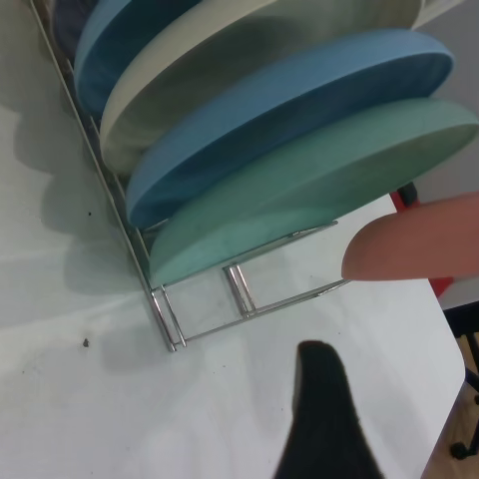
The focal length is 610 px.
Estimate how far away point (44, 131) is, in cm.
35.0
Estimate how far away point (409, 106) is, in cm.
25.9
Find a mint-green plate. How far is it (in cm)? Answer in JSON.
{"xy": [342, 165], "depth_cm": 24.8}
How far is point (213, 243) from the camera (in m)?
0.28
